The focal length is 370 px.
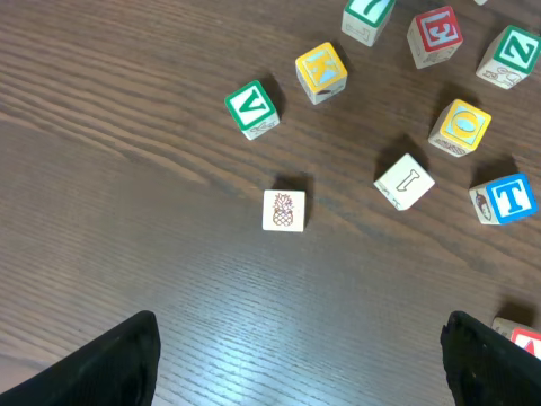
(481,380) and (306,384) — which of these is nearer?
(481,380)

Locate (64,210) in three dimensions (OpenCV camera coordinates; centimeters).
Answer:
(-17.5, 0.6, 32.5)

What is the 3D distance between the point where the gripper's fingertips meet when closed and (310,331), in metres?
0.212

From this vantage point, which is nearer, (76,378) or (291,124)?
(76,378)

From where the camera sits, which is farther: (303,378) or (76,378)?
(303,378)

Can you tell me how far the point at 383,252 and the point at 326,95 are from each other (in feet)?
0.439

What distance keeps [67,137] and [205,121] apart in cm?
12.3

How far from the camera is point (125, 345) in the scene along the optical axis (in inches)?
3.27

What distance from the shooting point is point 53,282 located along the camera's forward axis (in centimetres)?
32.3

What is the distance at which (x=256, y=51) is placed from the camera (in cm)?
31.0

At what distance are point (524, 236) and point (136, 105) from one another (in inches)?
13.28

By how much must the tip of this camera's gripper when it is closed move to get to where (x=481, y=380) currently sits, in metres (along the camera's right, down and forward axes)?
(0.035, 0.001, -0.026)

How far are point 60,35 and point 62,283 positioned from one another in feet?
0.708

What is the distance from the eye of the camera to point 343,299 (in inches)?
11.47

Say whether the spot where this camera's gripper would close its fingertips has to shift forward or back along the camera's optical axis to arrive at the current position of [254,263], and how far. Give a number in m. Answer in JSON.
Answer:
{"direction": "forward", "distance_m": 0.207}

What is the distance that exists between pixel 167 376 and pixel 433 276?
232 millimetres

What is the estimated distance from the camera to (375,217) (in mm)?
291

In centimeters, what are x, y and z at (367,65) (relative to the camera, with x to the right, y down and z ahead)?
(8.1, -11.3, 29.7)

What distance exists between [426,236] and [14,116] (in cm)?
36.7

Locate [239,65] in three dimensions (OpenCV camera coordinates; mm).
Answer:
(-26, -116, 311)

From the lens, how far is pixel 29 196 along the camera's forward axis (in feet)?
1.081

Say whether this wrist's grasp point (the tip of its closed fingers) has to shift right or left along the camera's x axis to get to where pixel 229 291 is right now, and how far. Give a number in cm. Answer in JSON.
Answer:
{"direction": "left", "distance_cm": 3.9}

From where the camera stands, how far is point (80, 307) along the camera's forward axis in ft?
1.047

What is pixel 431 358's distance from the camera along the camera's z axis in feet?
0.920

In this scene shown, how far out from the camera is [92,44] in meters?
0.329
